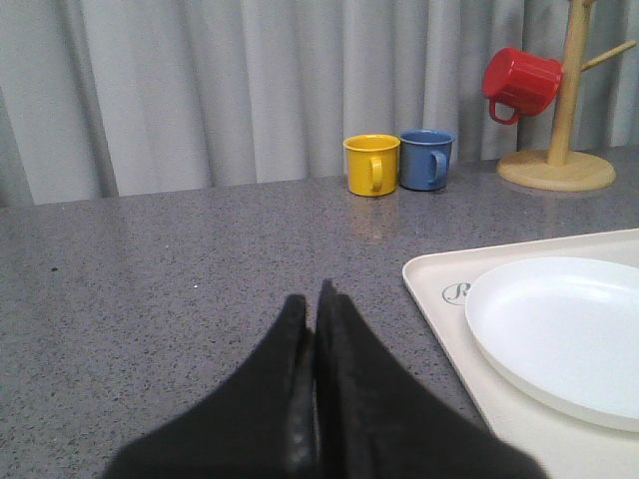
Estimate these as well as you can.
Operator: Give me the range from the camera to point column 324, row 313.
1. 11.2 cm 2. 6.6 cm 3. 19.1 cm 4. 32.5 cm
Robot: 1
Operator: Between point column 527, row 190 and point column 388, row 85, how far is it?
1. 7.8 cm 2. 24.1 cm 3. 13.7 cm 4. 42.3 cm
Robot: 2
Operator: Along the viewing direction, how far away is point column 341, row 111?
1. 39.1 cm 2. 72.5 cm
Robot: 2
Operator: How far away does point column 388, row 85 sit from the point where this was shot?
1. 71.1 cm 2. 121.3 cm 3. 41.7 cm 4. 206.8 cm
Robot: 1
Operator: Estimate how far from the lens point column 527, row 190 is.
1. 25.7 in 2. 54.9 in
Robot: 1
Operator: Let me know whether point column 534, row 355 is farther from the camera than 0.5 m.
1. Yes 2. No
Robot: 2
